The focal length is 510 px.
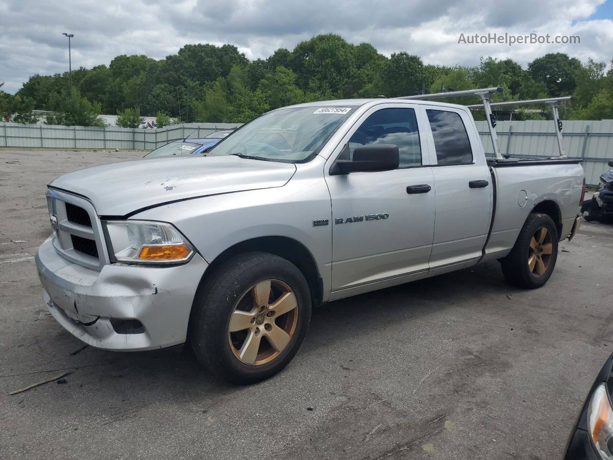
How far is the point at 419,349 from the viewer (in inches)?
152

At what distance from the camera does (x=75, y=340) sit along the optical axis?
3797mm

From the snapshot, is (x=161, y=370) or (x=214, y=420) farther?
(x=161, y=370)

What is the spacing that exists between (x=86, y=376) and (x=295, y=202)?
175 centimetres

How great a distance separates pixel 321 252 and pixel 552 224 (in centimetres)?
323

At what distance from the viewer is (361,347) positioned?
3867mm

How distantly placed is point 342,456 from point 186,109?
68.7m

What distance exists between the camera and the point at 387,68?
71.4 metres

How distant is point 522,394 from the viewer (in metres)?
3.23

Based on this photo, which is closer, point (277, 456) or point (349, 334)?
point (277, 456)

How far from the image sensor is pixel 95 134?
43.5 meters

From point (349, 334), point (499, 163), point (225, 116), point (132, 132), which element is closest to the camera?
point (349, 334)

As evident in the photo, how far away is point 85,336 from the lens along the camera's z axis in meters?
2.93

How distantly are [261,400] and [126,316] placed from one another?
0.96 m

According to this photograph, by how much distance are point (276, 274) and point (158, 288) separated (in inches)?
29.2

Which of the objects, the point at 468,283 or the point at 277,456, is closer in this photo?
the point at 277,456

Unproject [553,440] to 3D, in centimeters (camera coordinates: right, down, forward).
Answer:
(134, 114, 276)

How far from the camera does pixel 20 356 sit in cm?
354

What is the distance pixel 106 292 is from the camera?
272cm

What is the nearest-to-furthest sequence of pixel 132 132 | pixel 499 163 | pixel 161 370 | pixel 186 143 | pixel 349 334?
pixel 161 370 → pixel 349 334 → pixel 499 163 → pixel 186 143 → pixel 132 132

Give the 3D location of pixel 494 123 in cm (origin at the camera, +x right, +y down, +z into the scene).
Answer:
(206, -116, 557)

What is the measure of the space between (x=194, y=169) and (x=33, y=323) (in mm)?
2027

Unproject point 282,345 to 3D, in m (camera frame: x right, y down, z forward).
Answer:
(-0.15, 0.75, 3.31)
